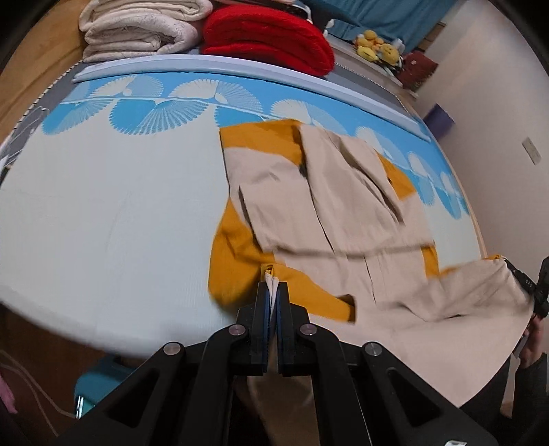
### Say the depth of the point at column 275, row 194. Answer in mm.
About 365 millimeters.

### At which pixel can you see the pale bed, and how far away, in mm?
column 103, row 213, 273 millimeters

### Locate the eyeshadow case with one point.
Not visible.

